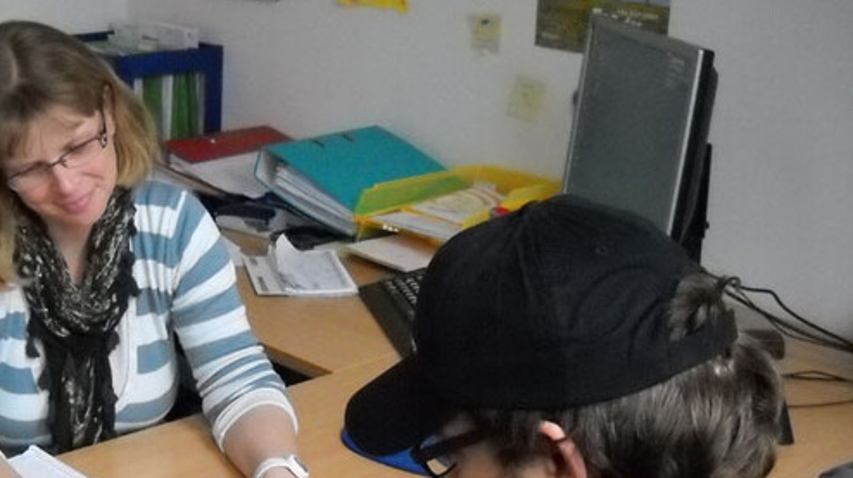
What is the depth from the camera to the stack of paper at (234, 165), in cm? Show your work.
Edges: (165, 151), (289, 137)
Physical size parallel to the image plane ~ 26.8 cm
Size in pixels = sqrt((289 - 165)**2 + (151 - 137)**2) = 125 px
Focal length ~ 1390 px
Distance = focal length * physical size / size in pixels = 1390 * 26.8 / 125 = 298.0 cm
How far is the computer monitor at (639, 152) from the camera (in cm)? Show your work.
Edges: (595, 15), (698, 257)
Physical size parallel to the image plane ~ 38.9 cm
Size in pixels = sqrt((698 - 595)**2 + (257 - 15)**2) = 263 px
Distance = focal length * physical size / size in pixels = 1390 * 38.9 / 263 = 205.6 cm
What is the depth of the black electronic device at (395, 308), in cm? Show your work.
Edges: (401, 273), (401, 357)
Physical size parallel to the image plane ~ 14.2 cm
Size in pixels = 357 - 273 = 84 px
Distance = focal length * physical size / size in pixels = 1390 * 14.2 / 84 = 235.0 cm
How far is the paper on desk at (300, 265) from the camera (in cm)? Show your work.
Edges: (243, 267), (347, 267)
Physical size parallel to the image plane ~ 18.5 cm
Size in pixels = 347 - 243 = 104 px
Distance = focal length * physical size / size in pixels = 1390 * 18.5 / 104 = 247.3 cm
